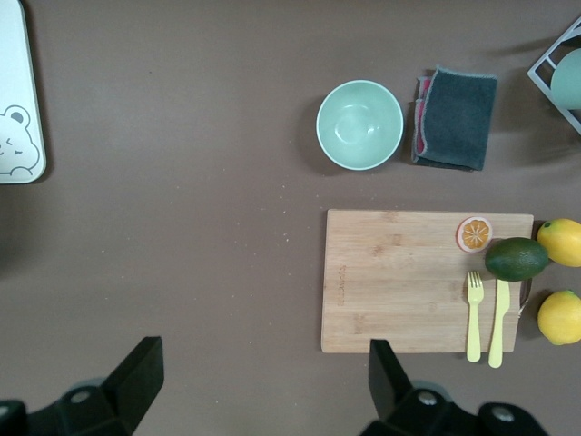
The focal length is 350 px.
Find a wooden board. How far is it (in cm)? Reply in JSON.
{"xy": [418, 277], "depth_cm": 56.4}
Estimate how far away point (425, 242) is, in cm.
55.4
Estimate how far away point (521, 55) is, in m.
0.525
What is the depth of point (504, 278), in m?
0.531
